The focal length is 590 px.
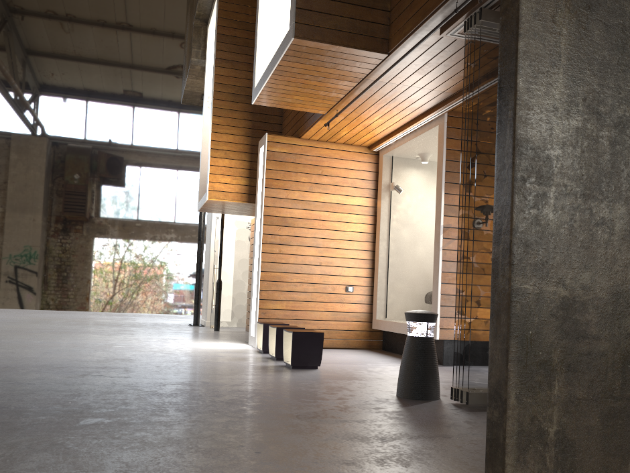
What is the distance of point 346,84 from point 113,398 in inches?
161

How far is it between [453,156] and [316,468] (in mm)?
5257

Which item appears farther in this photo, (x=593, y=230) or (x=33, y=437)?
(x=33, y=437)

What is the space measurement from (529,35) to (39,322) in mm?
11433

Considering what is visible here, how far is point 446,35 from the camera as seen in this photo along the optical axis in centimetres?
508

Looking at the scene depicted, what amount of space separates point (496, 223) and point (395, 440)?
133cm

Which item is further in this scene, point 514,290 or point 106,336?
point 106,336

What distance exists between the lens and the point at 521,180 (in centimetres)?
259

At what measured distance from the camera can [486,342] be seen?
14.3 ft

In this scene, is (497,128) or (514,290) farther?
(497,128)

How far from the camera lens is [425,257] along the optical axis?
9025 millimetres

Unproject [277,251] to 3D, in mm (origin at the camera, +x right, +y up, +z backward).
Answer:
(-535, -215, -8559)

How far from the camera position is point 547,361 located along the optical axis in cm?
256

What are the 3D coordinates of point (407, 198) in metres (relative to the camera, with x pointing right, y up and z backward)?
(1.40, 0.57, -9.02)

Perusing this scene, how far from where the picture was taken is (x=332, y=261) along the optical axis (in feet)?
28.8

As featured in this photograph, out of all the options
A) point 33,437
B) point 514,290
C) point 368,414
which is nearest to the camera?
point 514,290

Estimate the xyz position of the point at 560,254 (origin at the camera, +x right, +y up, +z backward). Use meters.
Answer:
(1.09, -0.08, -2.62)

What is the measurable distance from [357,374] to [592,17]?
407 centimetres

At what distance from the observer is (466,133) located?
4641 millimetres

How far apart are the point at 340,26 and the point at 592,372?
4021 mm

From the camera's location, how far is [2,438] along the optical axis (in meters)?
2.88

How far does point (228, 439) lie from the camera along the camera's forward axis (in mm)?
3060

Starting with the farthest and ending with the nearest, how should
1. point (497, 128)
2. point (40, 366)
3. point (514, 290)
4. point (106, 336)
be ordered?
point (106, 336)
point (40, 366)
point (497, 128)
point (514, 290)
